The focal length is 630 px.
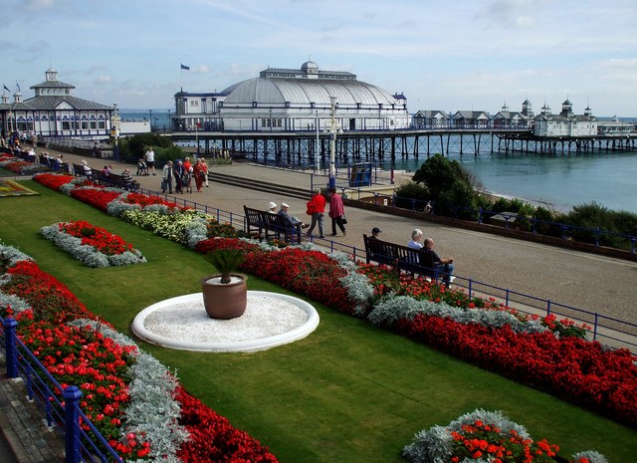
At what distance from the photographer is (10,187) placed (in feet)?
94.3

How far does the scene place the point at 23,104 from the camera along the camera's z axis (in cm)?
6359

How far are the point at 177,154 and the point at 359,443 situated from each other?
3247 cm

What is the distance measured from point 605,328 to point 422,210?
13.8 m

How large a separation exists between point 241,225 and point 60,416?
13856mm

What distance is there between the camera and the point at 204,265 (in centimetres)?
1562

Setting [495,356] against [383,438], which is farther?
[495,356]

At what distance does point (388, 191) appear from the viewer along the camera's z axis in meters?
28.3

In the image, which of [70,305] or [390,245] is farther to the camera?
[390,245]

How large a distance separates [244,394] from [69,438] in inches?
107

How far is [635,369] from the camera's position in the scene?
338 inches

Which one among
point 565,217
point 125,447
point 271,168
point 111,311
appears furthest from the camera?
point 271,168

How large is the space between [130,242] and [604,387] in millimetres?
13614

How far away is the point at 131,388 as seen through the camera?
7574mm

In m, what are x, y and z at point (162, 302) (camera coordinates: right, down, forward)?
(-2.94, 1.33, 11.98)

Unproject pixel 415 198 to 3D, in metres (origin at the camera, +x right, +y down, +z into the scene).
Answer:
(3.85, -1.30, 25.16)

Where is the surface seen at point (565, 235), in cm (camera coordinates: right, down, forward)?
(735, 12, 1886)

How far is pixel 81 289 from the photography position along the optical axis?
1324cm

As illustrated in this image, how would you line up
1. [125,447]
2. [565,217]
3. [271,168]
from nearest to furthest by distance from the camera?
[125,447] < [565,217] < [271,168]

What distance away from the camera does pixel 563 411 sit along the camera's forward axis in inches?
319

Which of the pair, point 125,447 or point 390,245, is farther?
point 390,245

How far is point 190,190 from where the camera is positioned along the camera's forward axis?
28062 millimetres

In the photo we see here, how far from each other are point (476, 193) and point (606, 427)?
17.4 m
